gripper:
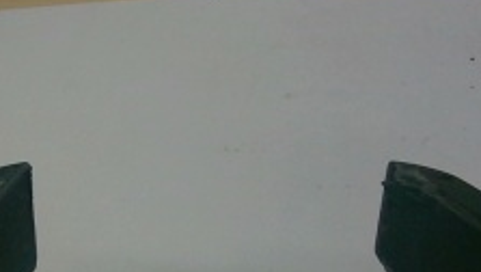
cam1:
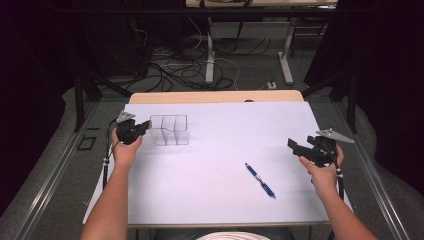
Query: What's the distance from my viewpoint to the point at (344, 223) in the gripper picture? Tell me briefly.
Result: Estimated at 212 millimeters.
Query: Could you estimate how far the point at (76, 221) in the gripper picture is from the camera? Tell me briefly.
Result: About 223 millimeters.
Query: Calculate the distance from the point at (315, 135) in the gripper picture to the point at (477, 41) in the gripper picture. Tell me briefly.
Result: It's about 119 millimeters.
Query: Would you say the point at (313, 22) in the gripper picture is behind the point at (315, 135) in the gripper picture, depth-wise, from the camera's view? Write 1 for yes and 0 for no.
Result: 1
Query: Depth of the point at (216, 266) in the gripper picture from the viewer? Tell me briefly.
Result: Looks like 200 millimeters.
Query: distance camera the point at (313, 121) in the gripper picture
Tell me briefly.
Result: It's 260 millimeters away.
